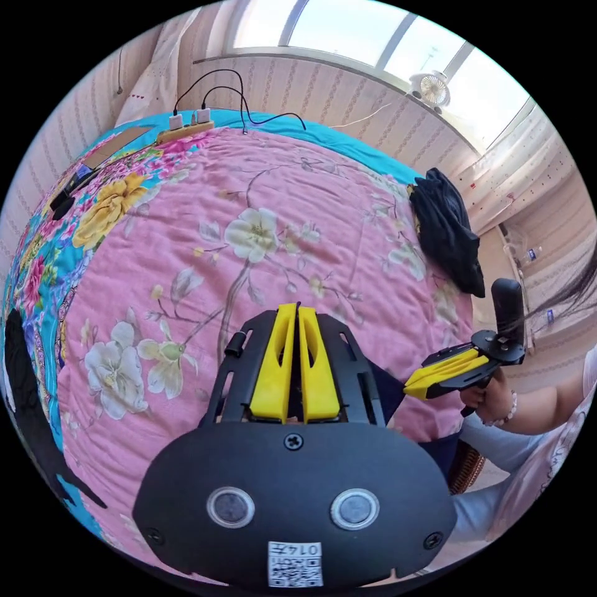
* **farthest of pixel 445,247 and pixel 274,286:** Pixel 445,247
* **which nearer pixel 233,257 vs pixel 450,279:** Pixel 233,257
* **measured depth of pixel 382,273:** 29 cm
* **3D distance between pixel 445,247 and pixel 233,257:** 42 cm
